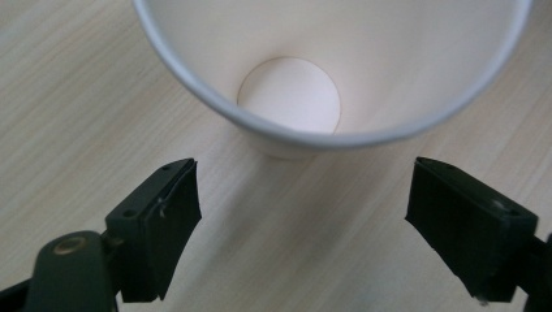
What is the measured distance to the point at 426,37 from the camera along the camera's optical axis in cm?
9.0

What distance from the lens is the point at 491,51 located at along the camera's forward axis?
0.061 meters

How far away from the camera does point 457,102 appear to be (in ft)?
0.185

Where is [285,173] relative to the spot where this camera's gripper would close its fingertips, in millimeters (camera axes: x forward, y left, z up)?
(47, 4, -2)

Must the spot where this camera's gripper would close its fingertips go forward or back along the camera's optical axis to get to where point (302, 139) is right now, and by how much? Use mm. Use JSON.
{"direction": "back", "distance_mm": 58}

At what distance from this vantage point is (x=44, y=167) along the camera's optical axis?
0.153 meters

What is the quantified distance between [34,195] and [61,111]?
0.158ft

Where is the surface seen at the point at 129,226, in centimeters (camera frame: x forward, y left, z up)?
(6.4, 3.3, -1.6)

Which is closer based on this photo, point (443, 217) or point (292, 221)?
point (443, 217)

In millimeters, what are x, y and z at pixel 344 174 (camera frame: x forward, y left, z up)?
(163, -39, -11)

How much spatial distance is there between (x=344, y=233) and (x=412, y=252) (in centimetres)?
4.0

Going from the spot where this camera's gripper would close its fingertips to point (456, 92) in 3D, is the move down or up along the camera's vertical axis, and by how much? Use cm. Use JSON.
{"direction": "up", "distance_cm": 2.1}

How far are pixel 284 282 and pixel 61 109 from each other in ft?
0.516

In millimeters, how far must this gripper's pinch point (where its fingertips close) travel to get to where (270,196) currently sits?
49

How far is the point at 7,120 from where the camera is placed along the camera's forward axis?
0.155m

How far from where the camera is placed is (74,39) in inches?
6.46

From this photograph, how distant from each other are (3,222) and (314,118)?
177 mm

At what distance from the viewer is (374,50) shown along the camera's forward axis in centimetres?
12.3

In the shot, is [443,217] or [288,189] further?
[288,189]

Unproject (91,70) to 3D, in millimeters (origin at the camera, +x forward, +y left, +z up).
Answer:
(162, 107, 49)

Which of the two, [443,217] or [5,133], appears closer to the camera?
[443,217]

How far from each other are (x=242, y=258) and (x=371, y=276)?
7.2 cm

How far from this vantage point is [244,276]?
15.2 centimetres

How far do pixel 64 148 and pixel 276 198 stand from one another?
0.121m

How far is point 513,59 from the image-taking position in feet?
0.593
